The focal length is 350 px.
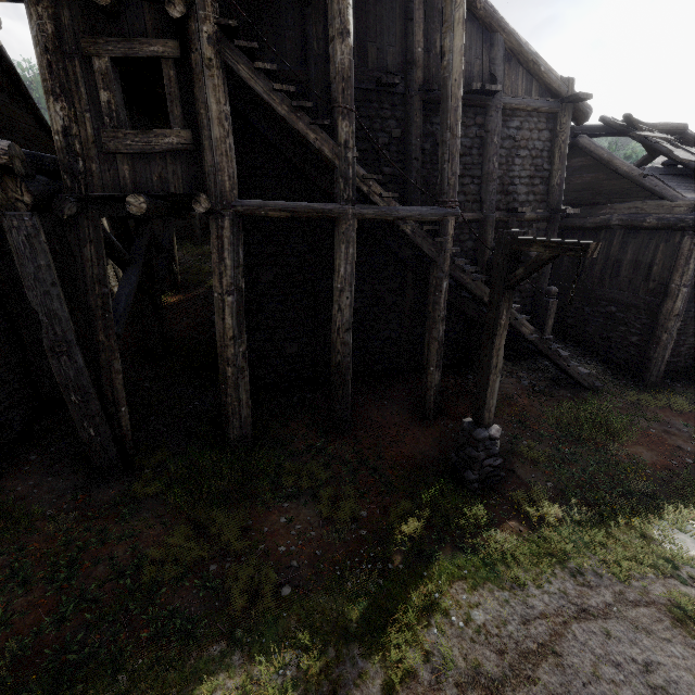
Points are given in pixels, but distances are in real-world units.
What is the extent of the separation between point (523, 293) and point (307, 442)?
344 inches

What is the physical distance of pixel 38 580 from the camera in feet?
15.5

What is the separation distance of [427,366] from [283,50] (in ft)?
25.7

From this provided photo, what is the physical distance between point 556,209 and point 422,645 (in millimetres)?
11403

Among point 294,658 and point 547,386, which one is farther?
point 547,386

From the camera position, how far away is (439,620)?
4.43m

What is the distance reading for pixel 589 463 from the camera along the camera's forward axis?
7.66 m

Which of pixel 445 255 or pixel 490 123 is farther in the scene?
pixel 490 123

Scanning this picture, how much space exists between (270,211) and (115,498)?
19.3 ft

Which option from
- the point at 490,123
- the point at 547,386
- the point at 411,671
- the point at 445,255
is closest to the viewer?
the point at 411,671

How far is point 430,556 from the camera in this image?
17.7ft

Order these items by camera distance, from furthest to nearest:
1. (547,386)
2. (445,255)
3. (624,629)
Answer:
(547,386) > (445,255) > (624,629)

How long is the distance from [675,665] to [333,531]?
4.43 m

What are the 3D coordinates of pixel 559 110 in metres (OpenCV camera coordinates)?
(6.04, -6.75, 9.88)

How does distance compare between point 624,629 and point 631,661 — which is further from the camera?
point 624,629

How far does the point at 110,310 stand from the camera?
6.38 m

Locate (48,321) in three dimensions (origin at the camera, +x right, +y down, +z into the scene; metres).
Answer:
(-4.83, -0.41, 5.61)

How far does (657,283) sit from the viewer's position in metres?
10.8

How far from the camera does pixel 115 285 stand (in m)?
13.8

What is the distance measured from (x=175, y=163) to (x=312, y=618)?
7272 mm

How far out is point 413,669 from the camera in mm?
3896

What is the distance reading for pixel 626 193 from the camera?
464 inches

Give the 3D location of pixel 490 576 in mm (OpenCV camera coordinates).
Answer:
(2079, 3328, 5059)
